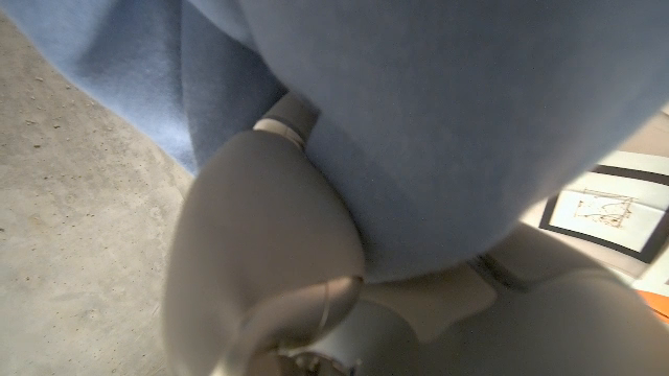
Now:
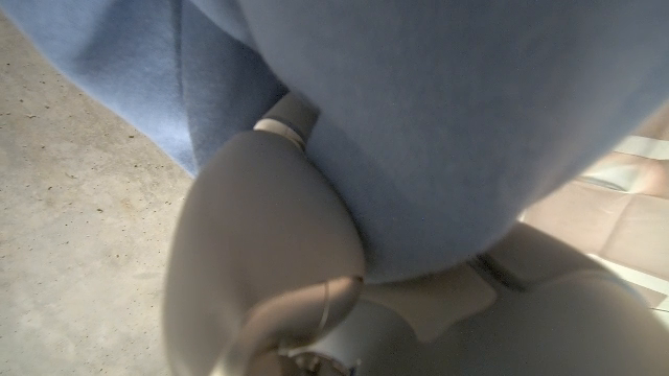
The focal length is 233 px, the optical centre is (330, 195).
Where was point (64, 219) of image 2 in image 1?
out of view
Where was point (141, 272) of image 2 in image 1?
[61, 293]
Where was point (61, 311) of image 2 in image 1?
out of view
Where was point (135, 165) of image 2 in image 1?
[44, 177]
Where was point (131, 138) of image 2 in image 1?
[37, 148]
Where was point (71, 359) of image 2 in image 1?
out of view
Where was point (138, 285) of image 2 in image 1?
[57, 309]
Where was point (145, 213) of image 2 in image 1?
[62, 228]
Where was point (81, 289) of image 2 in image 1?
out of view
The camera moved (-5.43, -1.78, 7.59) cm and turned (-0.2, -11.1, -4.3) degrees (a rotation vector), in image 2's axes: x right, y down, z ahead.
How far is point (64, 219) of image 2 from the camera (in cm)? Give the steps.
Same point in image 1: out of view, so can't triangulate
Estimated depth ≈ 57.2 cm
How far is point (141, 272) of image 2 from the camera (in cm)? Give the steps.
Same point in image 1: (61, 293)
Lens distortion: small, but non-square pixels can throw off triangulation
Estimated depth ≈ 71.8 cm
